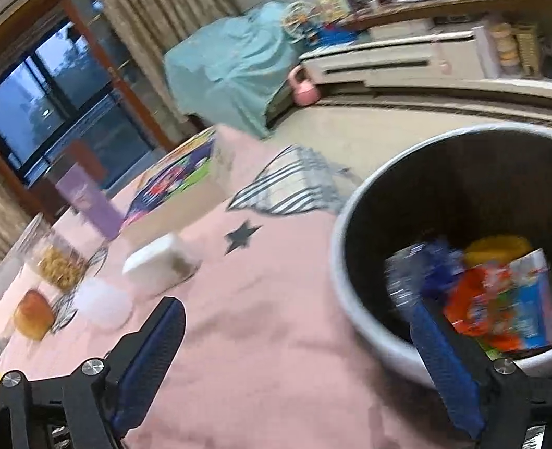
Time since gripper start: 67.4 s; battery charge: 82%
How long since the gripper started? It has been 67.4 s since the gripper started.
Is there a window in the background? Yes, at the upper left.
What's the as-the-crow-flies distance from pixel x=406, y=299 to the white bin at x=361, y=314? A rough figure will do. Write numbers in words. sixty-seven millimetres
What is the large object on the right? It is a round bin with a pale rim and a dark inside, holding colorful packages.
From the camera's point of view, which is nearer: the white bin at x=361, y=314 or pixel x=333, y=263? the white bin at x=361, y=314
How far back from the lens is pixel x=291, y=301? A rough figure will do. Write numbers in words. two hundred forty millimetres
Looking at this photo, what's the depth of pixel x=352, y=81? A rough figure will do. Write numbers in words. one thousand six hundred fifty-six millimetres
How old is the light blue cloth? I can't tell the cloth's age from a photo.
